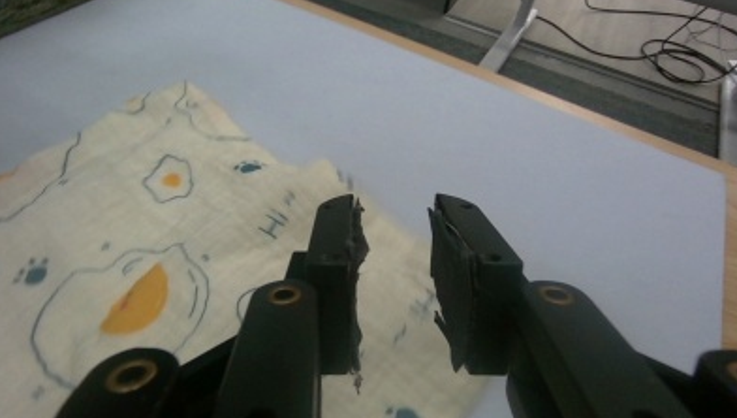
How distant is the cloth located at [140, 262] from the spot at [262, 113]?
12.4cm.
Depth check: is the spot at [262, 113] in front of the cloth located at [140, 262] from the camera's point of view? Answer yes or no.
No.
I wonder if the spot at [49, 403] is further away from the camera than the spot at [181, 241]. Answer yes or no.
No.
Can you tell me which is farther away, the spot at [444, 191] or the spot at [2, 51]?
The spot at [2, 51].
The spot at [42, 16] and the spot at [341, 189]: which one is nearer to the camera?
The spot at [341, 189].
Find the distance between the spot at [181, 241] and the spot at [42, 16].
25.4cm.
